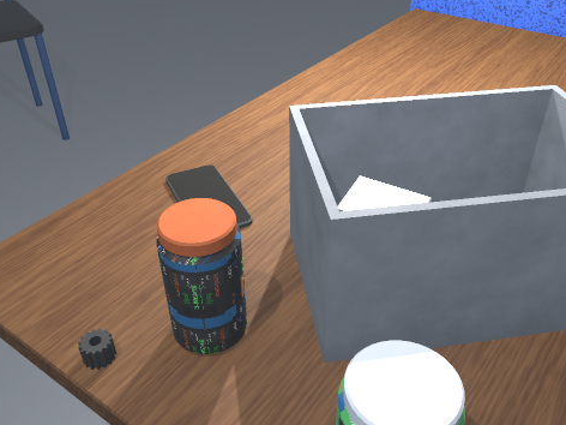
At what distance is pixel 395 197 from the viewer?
1.787 ft

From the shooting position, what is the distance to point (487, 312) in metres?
0.533

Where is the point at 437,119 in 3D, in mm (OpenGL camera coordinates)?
(169, 102, -624)

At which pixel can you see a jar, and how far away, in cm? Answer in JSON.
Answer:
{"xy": [203, 274], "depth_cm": 48.3}

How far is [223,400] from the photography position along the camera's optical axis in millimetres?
507

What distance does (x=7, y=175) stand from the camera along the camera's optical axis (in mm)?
2129

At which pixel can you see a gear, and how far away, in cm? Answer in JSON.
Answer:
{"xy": [97, 348], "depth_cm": 52.8}

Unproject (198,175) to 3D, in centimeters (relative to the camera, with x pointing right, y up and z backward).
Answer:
(-11.7, 5.0, -79.1)

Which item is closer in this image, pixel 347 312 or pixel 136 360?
pixel 347 312

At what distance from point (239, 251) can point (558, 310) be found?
1.027ft

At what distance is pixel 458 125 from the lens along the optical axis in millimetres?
633

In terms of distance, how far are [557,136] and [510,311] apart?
0.215 meters

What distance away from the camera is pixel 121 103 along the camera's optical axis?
2608mm

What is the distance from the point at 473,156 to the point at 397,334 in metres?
0.249

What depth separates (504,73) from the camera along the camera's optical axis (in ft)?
3.547

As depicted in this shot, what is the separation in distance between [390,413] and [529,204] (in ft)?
0.693

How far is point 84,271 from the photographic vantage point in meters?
0.647
